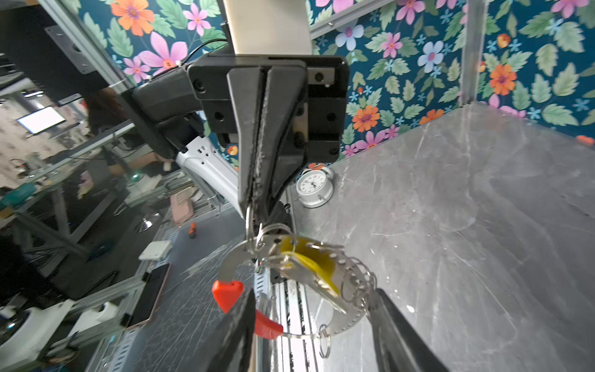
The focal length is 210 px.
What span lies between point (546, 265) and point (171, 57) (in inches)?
36.65

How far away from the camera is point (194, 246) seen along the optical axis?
2.290 feet

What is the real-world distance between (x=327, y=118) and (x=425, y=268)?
39.1cm

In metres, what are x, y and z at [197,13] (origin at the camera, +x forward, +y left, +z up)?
(0.538, 0.297, 0.401)

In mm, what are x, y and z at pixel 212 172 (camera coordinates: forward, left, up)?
(428, 205, 14)

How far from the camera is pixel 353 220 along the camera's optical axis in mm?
557

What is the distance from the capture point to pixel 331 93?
151mm

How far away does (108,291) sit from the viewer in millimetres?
673

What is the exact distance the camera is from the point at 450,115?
2.393 ft

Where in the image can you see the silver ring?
[249, 222]

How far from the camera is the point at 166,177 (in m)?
1.093

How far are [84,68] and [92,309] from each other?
0.696 m

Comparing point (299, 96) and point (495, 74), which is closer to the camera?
point (299, 96)

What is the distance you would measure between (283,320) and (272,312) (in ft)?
0.115

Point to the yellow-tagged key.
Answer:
(306,262)

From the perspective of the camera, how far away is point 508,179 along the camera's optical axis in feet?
1.587

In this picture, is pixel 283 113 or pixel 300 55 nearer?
pixel 283 113

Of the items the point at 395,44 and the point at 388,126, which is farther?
the point at 388,126

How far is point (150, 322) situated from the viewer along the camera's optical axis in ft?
1.801
